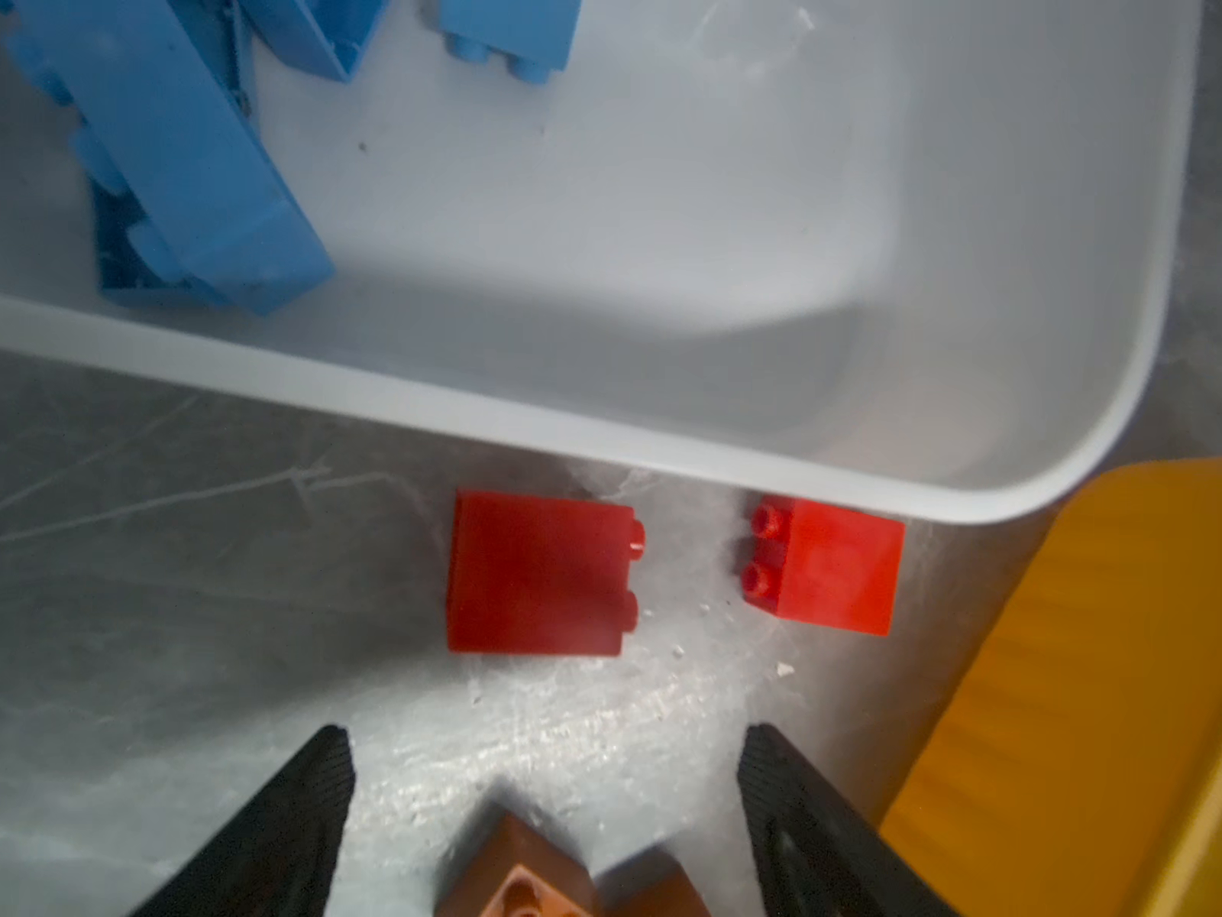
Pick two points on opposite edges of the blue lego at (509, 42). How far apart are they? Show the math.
Real span ≈ 3.0 cm
Edge pixels: (447, 42), (571, 42)
Span in the image = 571 − 447 = 124 px
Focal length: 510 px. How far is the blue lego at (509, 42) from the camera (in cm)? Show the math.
Distance = focal length × real span ÷ span in the image = 510 × 3.0 ÷ 124 = 12.3 cm
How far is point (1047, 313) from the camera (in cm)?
11.5
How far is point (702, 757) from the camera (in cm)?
15.1
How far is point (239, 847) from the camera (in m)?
0.07
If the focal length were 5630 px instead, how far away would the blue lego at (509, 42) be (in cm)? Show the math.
Distance = focal length × real span ÷ span in the image = 5630 × 3.0 ÷ 124 = 136.2 cm
